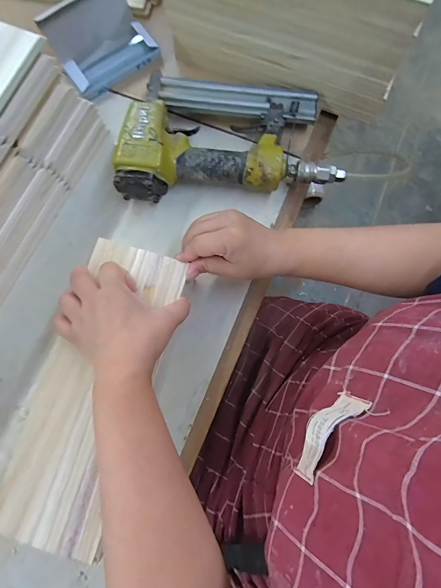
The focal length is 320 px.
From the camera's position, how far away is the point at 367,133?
116.5 cm

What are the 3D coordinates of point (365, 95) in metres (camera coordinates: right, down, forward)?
(0.175, -0.240, 0.391)

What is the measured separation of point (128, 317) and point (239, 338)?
0.508ft

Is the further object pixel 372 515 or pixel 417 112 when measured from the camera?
pixel 417 112

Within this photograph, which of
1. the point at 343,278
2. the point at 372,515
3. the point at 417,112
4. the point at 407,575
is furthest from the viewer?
the point at 417,112

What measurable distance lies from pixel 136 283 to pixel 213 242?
8.9 cm

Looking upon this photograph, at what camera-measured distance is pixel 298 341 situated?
0.422m

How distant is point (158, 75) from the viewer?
1.319 ft

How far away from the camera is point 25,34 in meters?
0.299

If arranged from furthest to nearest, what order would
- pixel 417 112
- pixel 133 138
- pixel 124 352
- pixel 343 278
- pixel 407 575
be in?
pixel 417 112, pixel 133 138, pixel 343 278, pixel 124 352, pixel 407 575

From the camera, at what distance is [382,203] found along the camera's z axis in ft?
3.799

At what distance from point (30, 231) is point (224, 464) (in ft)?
1.183

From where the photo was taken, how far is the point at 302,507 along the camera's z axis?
182mm

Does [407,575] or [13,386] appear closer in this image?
[407,575]

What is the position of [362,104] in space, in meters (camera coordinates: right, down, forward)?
(0.176, -0.236, 0.402)

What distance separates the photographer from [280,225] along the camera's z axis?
40.5 centimetres

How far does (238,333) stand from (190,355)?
0.063m

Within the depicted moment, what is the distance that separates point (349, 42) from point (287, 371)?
0.373m

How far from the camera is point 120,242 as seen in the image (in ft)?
1.314

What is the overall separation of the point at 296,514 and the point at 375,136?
1.320m

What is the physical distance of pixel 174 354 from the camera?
36.9 centimetres

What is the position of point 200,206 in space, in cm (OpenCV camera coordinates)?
(-2.5, -11.0, 40.7)

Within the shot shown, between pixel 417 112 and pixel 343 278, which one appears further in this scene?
pixel 417 112
